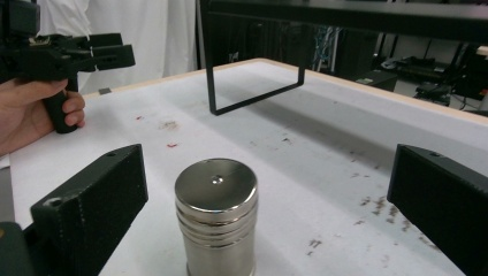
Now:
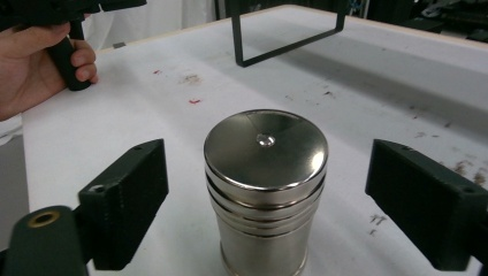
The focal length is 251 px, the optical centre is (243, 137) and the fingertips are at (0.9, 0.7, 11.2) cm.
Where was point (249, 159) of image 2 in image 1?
[205, 192]
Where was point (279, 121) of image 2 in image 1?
[227, 167]
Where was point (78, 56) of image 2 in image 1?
[70, 104]
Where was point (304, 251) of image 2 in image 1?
[252, 266]
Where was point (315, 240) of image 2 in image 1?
[265, 261]
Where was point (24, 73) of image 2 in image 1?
[20, 119]
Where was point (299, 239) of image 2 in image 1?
[243, 251]
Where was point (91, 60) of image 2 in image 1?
[80, 107]
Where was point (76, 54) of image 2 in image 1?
[68, 102]
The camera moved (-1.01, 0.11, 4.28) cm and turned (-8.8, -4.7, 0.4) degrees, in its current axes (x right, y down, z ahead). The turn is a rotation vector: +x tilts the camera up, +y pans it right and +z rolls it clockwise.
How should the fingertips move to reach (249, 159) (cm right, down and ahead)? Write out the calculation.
In image 1: (205, 192)
Lens distortion: small
Without the rotation = (205, 192) rotated by (8.8, 4.7, -0.4) degrees = (227, 152)
Parallax in x = 227 − 249 = -22 px
Pixels from centre = 227 − 243 = -16 px
Depth = (focal length × move right − pixels from centre × move ahead) / parallax = (251 × (-1.01) − (-16) × 4.28) / (-22) = (-253.51 − (-68.48)) / (-22) = -185.03 / (-22) = 8.4 cm
Right of the camera = (x − centre x) × depth / focal length = (249 − 243) × 8.4 / 251 = 0.2 cm
Down from the camera = (y − centre y) × depth / focal length = (159 − 137) × 8.4 / 251 = 0.7 cm
Offset = (right, down, depth) − fingertips = (0.2, 0.7, 8.4) − (0.9, 0.7, 11.2) = (-0.7, 0.0, -2.8) cm
Between the fingers? maybe
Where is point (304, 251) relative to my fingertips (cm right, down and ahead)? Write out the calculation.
In image 1: (252, 266)
Lens distortion: small
Without the rotation = (252, 266) rotated by (8.8, 4.7, -0.4) degrees = (272, 221)
Parallax in x = 272 − 304 = -32 px
Pixels from centre = 272 − 243 = 29 px
Depth = (focal length × move right − pixels from centre × move ahead) / parallax = (251 × (-1.01) − 29 × 4.28) / (-32) = (-253.51 − 124.12) / (-32) = -377.63 / (-32) = 11.8 cm
Right of the camera = (x − centre x) × depth / focal length = (304 − 243) × 11.8 / 251 = 2.9 cm
Down from the camera = (y − centre y) × depth / focal length = (251 − 137) × 11.8 / 251 = 5.4 cm
Offset = (right, down, depth) − fingertips = (2.9, 5.4, 11.8) − (0.9, 0.7, 11.2) = (2.0, 4.7, 0.6) cm
Between the fingers? no
